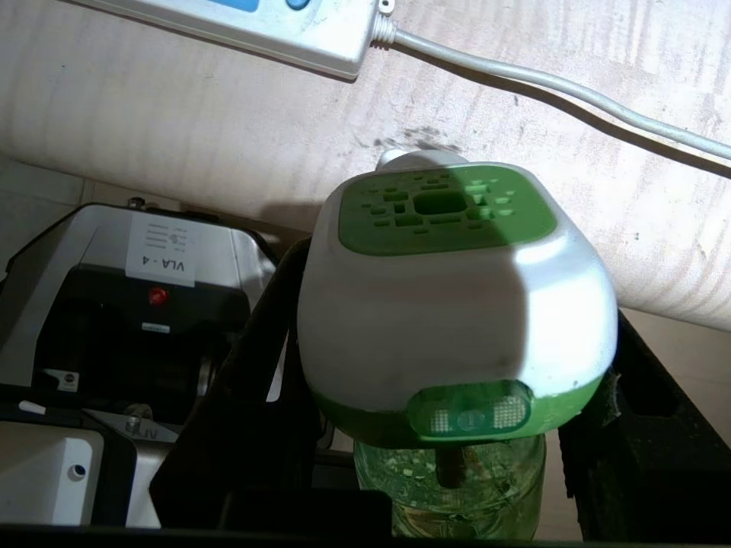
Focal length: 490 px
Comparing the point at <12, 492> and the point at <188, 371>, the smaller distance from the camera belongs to the point at <12, 492>.
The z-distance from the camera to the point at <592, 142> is 28.2 centimeters.
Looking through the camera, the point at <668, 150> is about 28.4 centimeters away.
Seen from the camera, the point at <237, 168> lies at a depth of 28.1 centimeters.
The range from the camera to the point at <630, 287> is 30.1 centimeters.
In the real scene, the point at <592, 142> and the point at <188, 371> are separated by 81.8 centimeters, point to point.
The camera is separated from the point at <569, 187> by 28.5 centimeters.
